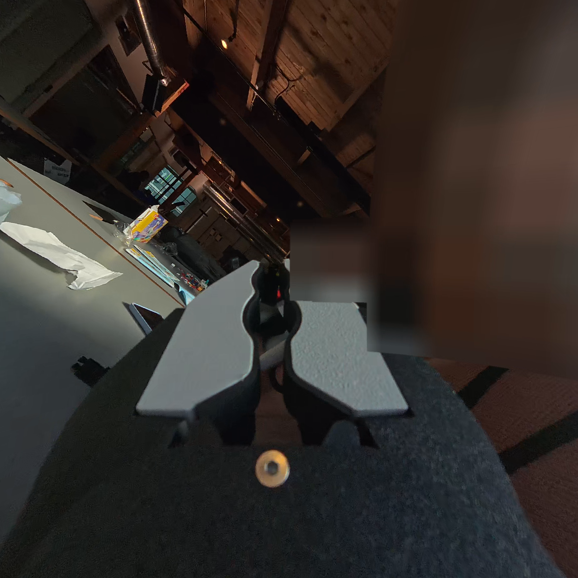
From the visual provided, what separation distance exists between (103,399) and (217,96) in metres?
6.019

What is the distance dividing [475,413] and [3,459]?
0.988 ft

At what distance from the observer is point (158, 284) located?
0.743 m

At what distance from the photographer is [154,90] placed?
248.7 centimetres

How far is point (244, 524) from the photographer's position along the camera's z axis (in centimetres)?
4.4

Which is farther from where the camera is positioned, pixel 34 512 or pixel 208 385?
pixel 208 385

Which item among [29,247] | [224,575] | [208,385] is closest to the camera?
[224,575]

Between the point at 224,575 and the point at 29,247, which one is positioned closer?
the point at 224,575

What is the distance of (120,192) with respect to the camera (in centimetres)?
413.6

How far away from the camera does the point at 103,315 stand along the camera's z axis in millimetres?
352

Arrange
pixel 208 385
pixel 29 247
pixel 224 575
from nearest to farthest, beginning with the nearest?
pixel 224 575 < pixel 208 385 < pixel 29 247

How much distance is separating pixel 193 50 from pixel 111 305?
18.286ft

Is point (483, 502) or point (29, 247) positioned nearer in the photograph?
point (483, 502)

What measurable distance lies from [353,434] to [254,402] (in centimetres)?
2.9

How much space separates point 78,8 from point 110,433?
6.283 meters

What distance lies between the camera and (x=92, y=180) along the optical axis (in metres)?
3.608

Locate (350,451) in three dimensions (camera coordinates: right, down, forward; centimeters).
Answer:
(1.2, 3.1, 5.4)

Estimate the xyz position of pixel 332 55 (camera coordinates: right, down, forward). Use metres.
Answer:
(0.473, -2.625, 3.012)

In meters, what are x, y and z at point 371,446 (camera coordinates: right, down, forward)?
(0.017, 0.034, 0.060)

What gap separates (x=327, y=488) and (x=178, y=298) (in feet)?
2.688

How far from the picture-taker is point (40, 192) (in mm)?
610

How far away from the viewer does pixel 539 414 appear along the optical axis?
188 millimetres

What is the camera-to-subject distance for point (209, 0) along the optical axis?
3.576 m
